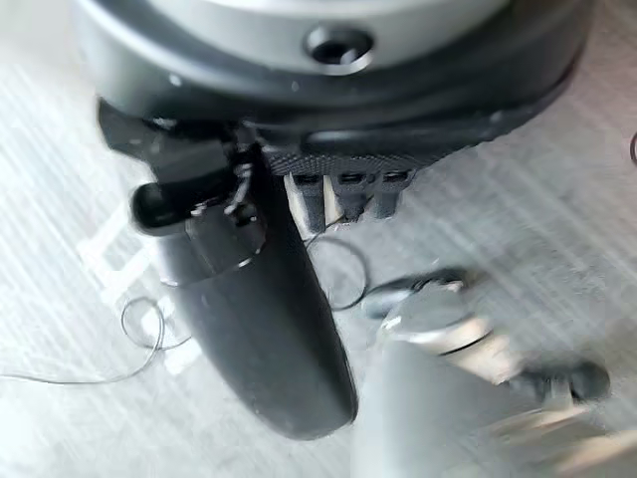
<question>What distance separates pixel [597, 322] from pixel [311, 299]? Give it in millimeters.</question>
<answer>~703 mm</answer>
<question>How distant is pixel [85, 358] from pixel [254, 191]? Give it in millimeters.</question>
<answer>~1057 mm</answer>
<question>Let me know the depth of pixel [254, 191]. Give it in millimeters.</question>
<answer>~66 mm</answer>
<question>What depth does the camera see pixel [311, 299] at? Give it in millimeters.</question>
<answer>~85 mm</answer>
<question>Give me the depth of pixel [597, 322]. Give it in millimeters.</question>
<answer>~548 mm</answer>
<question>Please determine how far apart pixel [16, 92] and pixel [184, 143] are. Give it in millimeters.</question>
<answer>~1277 mm</answer>
